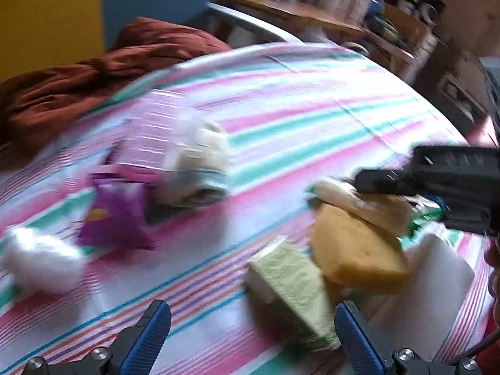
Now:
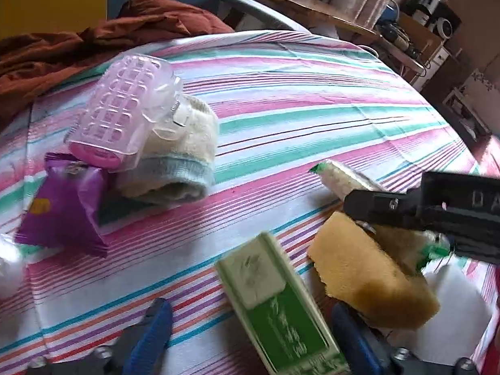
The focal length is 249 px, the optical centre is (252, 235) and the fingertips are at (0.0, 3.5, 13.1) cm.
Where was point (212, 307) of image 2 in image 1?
[238, 282]
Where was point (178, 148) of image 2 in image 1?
[202, 163]
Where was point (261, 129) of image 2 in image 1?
[265, 139]
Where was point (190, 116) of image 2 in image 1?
[208, 137]
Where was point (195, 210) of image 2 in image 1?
[218, 209]
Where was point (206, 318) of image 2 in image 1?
[233, 291]
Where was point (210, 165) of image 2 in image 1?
[227, 173]
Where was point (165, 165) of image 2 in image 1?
[193, 176]
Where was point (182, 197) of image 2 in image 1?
[207, 200]
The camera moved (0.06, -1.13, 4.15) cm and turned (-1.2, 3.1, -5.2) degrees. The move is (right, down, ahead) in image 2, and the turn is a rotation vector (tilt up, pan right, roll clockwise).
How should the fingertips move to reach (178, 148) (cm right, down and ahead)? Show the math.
In image 1: (202, 163)
Lens distortion: too large to triangulate
Estimated depth ≈ 12.0 cm
Right of the camera ≈ -3.8 cm
Down from the camera ≈ -4.5 cm
From the fingertips = (right, down, depth) - fingertips = (-3.8, -4.5, 12.0) - (0.0, 3.5, 13.1) = (-3.8, -8.0, -1.1) cm
Between the fingers? no
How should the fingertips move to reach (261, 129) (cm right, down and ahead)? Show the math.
In image 1: (265, 139)
Lens distortion: small
Corrected for the turn = (265, 139) rotated by (1.2, -3.1, 5.2) degrees = (261, 134)
Parallax in y = 134 - 129 = 5 px, too small to triangulate
Estimated depth ≈ 20.2 cm
Right of the camera ≈ 0.8 cm
Down from the camera ≈ -9.1 cm
From the fingertips = (right, down, depth) - fingertips = (0.8, -9.1, 20.2) - (0.0, 3.5, 13.1) = (0.8, -12.6, 7.1) cm
Between the fingers? no
